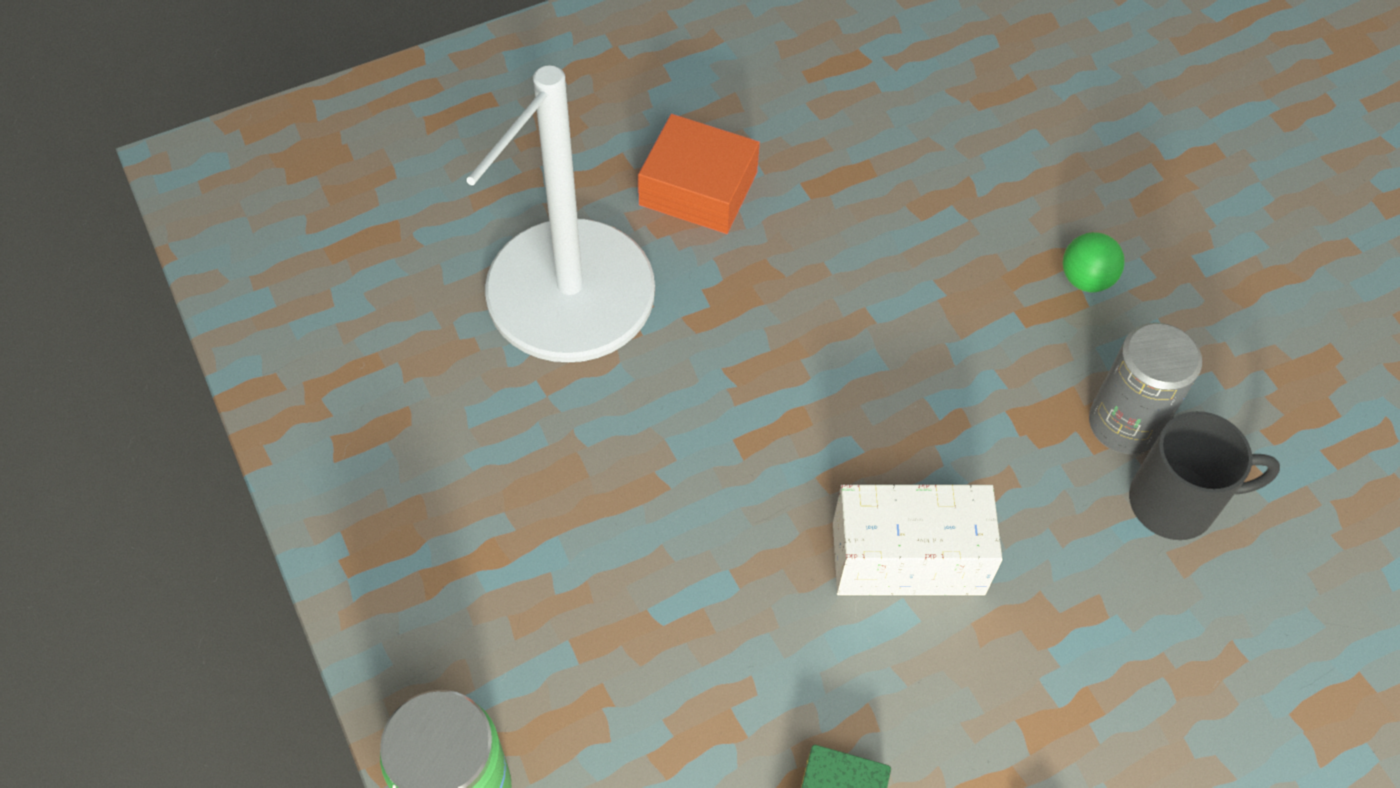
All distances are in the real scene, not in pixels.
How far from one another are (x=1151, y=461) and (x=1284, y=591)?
164 mm

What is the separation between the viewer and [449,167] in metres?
1.45

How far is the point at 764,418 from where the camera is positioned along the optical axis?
1.31 m

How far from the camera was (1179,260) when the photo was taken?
4.621 ft

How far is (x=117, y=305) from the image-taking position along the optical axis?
2.44m

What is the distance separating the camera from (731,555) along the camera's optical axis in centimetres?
124.0

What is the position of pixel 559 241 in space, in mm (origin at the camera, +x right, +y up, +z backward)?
(-125, 136, -1287)

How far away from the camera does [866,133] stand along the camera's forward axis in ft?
4.87

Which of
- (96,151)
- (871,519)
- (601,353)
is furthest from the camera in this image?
(96,151)

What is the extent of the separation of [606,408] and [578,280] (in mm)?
126

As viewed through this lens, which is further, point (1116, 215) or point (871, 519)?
point (1116, 215)

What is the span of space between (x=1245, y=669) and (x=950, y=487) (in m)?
0.29

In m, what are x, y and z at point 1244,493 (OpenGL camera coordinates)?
(0.473, -0.086, -1.256)

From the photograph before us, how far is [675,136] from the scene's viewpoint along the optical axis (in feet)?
4.64

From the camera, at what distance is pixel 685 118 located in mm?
1425

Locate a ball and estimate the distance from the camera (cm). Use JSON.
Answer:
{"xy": [1093, 262], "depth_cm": 134.3}

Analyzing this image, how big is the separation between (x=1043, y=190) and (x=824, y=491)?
1.353 feet

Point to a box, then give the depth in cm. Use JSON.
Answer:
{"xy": [916, 539], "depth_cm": 116.9}

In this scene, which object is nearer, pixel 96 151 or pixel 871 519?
pixel 871 519
